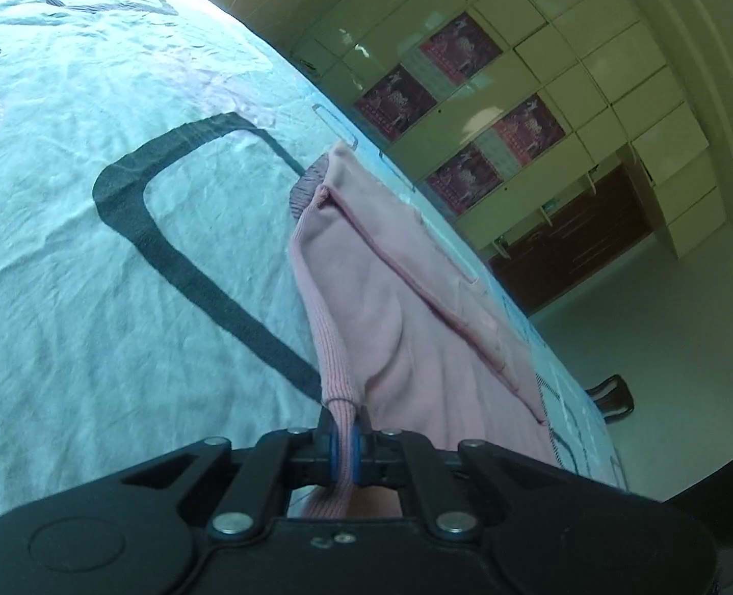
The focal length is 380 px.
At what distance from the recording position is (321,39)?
7.079 ft

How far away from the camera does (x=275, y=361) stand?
0.198 metres

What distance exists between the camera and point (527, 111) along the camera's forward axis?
7.575 ft

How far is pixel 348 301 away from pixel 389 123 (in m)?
2.512

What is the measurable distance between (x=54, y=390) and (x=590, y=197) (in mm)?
3763

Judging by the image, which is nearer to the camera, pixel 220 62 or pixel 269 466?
pixel 269 466

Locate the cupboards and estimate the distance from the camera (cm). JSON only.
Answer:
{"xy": [583, 105], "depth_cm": 218.9}

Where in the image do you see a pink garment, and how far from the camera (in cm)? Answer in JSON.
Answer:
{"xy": [406, 304], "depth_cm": 37.7}

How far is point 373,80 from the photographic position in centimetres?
231.3

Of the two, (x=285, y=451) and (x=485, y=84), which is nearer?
(x=285, y=451)

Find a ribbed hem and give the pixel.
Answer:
[334, 355]

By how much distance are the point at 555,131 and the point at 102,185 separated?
290.9cm

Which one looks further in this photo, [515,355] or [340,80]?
[340,80]

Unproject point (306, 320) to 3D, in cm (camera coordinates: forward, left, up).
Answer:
(24.1, 3.8, -1.4)

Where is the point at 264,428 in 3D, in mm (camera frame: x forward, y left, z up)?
(167, 48, -61)

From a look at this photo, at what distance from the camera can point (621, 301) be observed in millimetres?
3023

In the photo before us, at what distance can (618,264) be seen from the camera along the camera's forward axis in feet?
10.801

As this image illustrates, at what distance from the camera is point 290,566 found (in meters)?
0.047

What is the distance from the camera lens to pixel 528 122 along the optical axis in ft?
7.716

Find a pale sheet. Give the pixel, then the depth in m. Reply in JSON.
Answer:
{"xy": [74, 294], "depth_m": 0.125}

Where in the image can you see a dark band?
(182,272)

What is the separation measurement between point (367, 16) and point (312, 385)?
2.672m
